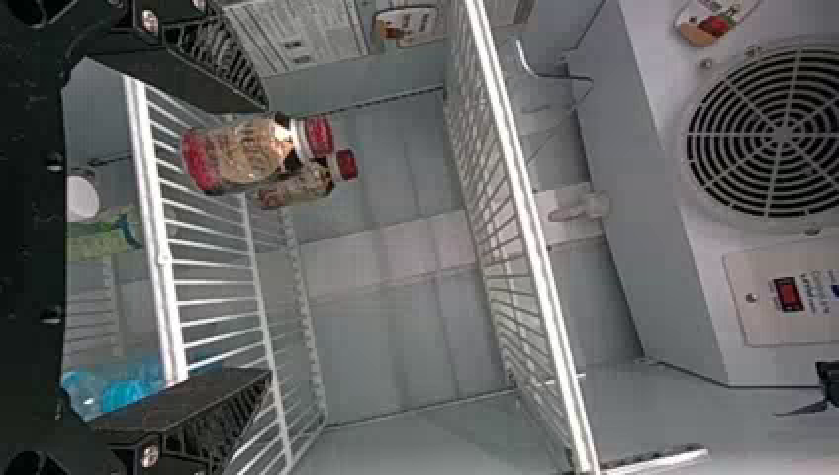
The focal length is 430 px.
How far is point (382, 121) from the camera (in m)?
0.684
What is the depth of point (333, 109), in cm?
66.2
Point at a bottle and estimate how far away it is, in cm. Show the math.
Position in the image: (333, 169)
Edge pixels: (263, 209), (353, 158)
Size in pixels = √((353 - 263)² + (209 - 158)²) = 103 px
Actual size ≈ 12.8 cm
Depth = focal length × actual size / size in pixels = 430 × 12.8 / 103 = 53.4 cm
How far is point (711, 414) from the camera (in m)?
0.399
